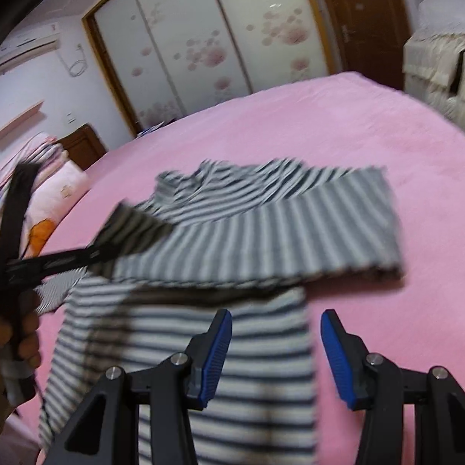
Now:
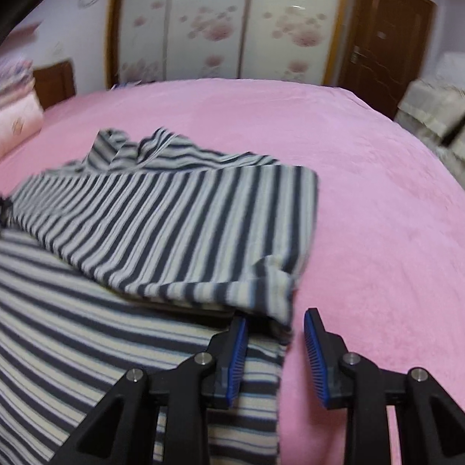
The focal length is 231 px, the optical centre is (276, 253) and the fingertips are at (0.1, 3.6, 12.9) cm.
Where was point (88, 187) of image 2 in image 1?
[163, 216]
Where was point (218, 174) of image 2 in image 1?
[257, 181]
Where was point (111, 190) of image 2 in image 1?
[183, 212]
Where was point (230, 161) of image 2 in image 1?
[261, 170]
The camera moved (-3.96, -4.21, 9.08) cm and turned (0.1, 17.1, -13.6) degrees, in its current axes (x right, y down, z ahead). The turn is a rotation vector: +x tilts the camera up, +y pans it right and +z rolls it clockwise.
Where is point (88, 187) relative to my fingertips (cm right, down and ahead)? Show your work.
Match in image 1: (163, 216)
Lens distortion: too large to triangulate
Depth ≈ 20.0 cm
Right of the camera ≈ -22.8 cm
Down from the camera ≈ -8.0 cm
From the fingertips = (right, down, depth) − fingertips = (-22.8, -8.0, 20.0) − (0.1, 3.6, 12.9) = (-22.9, -11.6, 7.1) cm
Between the fingers? no
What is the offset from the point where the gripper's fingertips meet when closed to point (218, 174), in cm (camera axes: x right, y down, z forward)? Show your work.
Match in image 1: (257, 181)
Lens distortion: too large to triangulate
Depth ≈ 22.2 cm
Right of the camera ≈ -6.0 cm
Down from the camera ≈ -8.1 cm
From the fingertips = (right, down, depth) − fingertips = (-6.0, -8.1, 22.2) − (0.1, 3.6, 12.9) = (-6.1, -11.7, 9.3) cm
Between the fingers? no
